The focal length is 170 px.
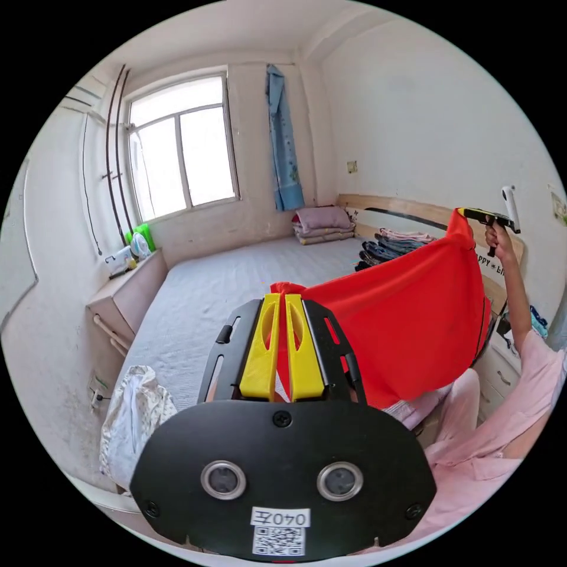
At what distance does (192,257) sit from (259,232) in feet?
3.39

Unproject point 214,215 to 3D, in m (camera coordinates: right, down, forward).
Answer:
(-0.976, -0.982, 1.994)

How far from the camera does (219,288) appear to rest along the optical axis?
53.46 inches

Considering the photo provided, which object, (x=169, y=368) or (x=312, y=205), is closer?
(x=169, y=368)

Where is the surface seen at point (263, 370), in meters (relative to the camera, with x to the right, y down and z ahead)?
(-0.010, 0.036, 0.068)

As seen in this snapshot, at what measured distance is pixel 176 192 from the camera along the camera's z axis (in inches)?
70.84

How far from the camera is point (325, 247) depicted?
1.91m

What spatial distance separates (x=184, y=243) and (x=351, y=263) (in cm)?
212.8

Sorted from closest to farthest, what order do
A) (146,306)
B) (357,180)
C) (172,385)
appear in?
(172,385) < (146,306) < (357,180)

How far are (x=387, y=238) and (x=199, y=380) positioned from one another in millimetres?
1403

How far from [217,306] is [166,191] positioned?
2.00m

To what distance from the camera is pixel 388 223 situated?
1.59m

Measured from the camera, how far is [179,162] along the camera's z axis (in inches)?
62.61

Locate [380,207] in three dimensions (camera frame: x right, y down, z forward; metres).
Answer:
(1.092, -0.945, 1.640)

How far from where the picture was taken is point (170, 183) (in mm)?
1705

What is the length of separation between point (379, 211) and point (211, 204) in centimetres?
211.9

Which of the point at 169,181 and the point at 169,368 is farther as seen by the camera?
the point at 169,181

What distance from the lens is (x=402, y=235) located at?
0.88 m

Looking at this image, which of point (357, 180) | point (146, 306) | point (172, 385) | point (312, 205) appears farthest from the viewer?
point (312, 205)

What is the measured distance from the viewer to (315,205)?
2302 mm

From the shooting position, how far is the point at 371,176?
160.2cm

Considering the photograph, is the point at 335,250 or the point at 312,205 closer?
the point at 335,250

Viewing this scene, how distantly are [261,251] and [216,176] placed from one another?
4.118ft
